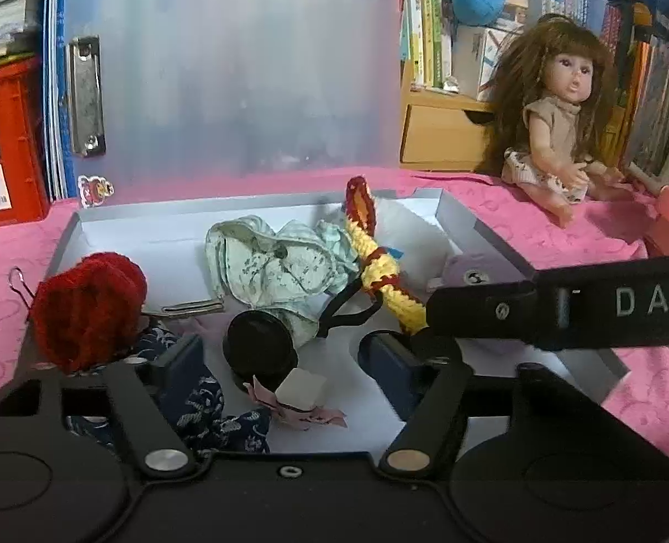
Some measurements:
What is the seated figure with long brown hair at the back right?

A doll

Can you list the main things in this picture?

There is a shallow box of cloth items and small objects, a clipboard, a long-haired doll, books, a pink cloth and a black gripper.

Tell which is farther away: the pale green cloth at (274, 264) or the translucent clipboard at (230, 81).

translucent clipboard

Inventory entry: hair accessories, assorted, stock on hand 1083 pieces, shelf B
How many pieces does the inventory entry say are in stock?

1083 pieces

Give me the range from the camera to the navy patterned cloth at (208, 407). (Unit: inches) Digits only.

5.9

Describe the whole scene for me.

A black gripper reaches over a shallow white box holding a mix of fabric items and small objects, including something red and fuzzy and a pale green cloth. The box rests on a pink cloth, with a clear clipboard standing behind it. A doll sits at the back right in front of shelves of books.

